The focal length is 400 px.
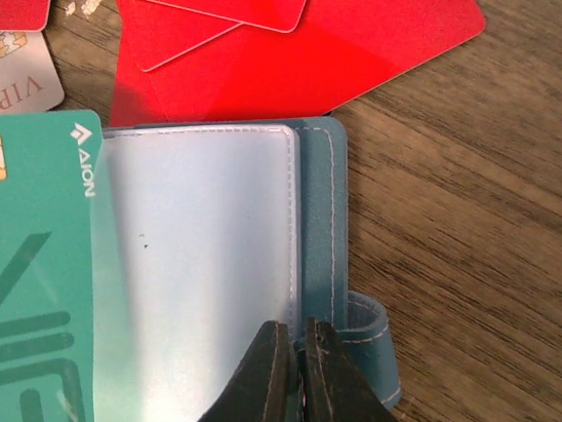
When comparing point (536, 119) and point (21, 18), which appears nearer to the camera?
point (536, 119)

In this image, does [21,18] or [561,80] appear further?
[21,18]

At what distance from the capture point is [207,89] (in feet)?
0.365

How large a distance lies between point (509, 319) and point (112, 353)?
0.325ft

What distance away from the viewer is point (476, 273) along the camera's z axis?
9.7 cm

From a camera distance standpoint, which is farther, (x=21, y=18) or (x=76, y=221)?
(x=21, y=18)

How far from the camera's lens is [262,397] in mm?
62

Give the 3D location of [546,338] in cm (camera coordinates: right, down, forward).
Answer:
(6.3, 3.0, 9.4)

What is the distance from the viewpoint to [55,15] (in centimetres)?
12.4

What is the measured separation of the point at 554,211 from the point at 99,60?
13.2cm

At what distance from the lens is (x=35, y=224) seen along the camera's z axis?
0.096 meters

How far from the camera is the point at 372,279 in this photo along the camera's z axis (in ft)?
0.335

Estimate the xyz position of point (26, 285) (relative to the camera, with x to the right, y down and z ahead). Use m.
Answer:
(-0.061, 0.018, 0.097)

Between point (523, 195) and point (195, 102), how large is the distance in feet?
0.292

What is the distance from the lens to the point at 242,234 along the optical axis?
0.322 feet

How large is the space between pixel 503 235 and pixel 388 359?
0.041 metres

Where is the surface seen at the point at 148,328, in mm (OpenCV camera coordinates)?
(-34, 30, 102)

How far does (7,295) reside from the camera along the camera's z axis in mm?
96

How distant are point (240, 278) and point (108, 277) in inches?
1.34

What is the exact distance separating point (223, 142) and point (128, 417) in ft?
0.243

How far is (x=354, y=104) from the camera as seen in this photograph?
10.5cm
